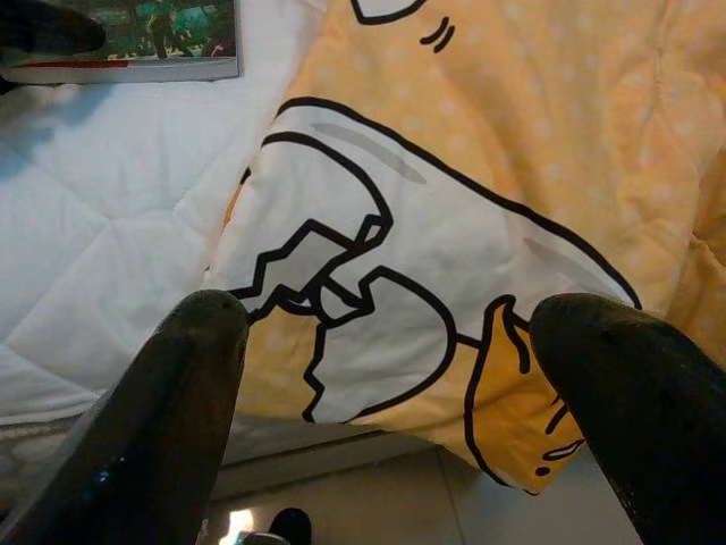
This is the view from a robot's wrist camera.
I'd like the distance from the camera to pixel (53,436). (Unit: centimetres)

approximately 29.3 centimetres

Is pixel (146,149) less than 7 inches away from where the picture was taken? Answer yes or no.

no

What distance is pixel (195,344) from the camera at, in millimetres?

approximately 76 millimetres

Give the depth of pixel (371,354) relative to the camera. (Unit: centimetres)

approximately 29.0 centimetres

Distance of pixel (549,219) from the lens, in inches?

approximately 10.8 inches

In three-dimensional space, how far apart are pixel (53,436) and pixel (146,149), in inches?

approximately 7.5 inches

